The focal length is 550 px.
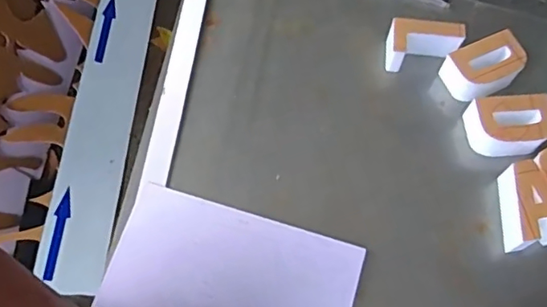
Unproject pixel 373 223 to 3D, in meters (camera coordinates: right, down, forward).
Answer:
(0.105, 0.073, 0.581)

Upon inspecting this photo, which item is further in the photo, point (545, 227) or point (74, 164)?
point (74, 164)

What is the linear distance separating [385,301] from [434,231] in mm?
93

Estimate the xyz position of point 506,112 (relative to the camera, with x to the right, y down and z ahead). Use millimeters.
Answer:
(253, -45, 601)

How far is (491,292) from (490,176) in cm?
12.9

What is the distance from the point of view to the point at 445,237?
0.585 metres

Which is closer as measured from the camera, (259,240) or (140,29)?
(259,240)

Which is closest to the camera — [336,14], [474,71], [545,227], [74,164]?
[545,227]

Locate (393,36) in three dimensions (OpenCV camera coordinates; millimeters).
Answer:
(138, -135, 640)

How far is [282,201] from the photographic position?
1.935 ft

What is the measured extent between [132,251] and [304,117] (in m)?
0.240

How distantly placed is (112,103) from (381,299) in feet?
3.585

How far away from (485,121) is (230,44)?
12.06 inches

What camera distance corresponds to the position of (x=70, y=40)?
1472 mm

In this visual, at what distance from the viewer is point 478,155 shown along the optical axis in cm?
62.8

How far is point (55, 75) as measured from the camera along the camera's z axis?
144.0 centimetres

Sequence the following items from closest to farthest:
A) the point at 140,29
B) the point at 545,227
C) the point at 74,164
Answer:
the point at 545,227 < the point at 74,164 < the point at 140,29

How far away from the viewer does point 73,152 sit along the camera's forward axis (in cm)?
136.2

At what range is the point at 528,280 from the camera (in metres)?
0.564

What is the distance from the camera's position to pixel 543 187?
565 millimetres

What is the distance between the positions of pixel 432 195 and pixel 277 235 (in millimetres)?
175

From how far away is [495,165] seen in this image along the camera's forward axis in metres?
0.621

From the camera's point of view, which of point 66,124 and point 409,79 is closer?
point 409,79
